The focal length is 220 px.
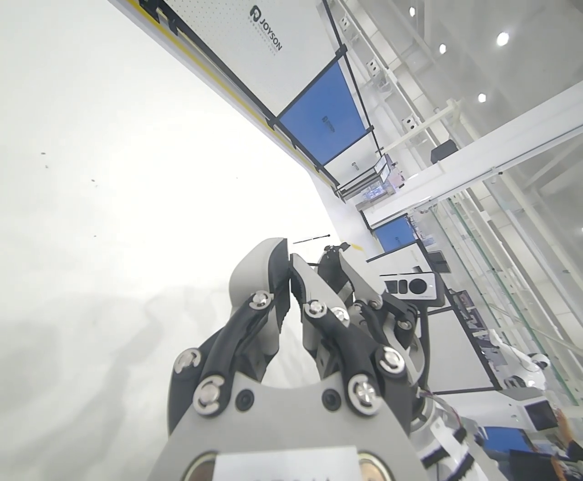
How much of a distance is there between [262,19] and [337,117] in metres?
1.324

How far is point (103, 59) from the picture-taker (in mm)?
220

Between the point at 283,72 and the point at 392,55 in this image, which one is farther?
the point at 392,55

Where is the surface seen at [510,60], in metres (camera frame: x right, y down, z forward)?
(3.182, -2.788, 2.768)

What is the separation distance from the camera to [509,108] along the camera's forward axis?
10.381 ft

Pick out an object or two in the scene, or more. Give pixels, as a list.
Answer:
- zip tie (311, 238)

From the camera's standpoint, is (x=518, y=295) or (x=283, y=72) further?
(x=518, y=295)

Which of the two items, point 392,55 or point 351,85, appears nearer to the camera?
point 351,85

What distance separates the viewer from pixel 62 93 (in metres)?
0.171

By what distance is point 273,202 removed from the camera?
1.343 ft

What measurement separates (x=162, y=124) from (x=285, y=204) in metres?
0.256

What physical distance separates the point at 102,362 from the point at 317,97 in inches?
109.62

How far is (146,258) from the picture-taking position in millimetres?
172

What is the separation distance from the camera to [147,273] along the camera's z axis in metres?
0.169

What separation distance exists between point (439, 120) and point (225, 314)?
6067 mm

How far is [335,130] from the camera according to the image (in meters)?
2.726

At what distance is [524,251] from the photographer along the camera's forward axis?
377.8 centimetres

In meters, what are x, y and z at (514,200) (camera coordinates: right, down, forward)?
(4.018, -0.967, 3.574)
